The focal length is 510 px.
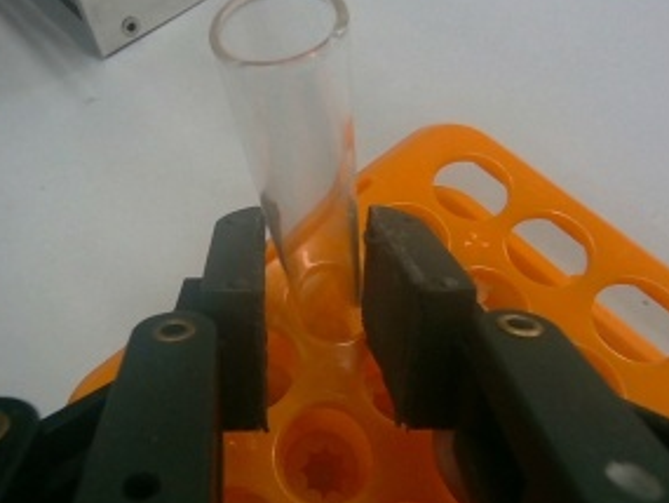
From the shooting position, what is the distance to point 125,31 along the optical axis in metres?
0.205

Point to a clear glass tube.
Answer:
(299, 139)

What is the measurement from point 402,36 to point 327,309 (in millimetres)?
166

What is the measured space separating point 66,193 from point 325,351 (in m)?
0.125

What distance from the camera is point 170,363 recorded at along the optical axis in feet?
0.209

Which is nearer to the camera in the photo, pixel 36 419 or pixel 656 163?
pixel 36 419

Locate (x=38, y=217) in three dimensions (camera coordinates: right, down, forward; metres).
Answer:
(-0.105, -0.012, 0.171)

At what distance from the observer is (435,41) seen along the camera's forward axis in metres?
0.221

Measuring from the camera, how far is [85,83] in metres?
0.200

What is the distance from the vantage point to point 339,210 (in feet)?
0.248

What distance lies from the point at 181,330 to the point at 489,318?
0.145 feet

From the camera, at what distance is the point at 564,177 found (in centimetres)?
19.1

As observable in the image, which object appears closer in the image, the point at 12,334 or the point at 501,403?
the point at 501,403

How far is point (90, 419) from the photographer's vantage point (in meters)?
0.065

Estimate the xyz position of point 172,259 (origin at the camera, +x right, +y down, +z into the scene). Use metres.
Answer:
(-0.054, 0.003, 0.166)

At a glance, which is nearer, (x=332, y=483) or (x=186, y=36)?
(x=332, y=483)

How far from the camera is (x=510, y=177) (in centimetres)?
13.0

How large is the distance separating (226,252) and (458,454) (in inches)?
1.89
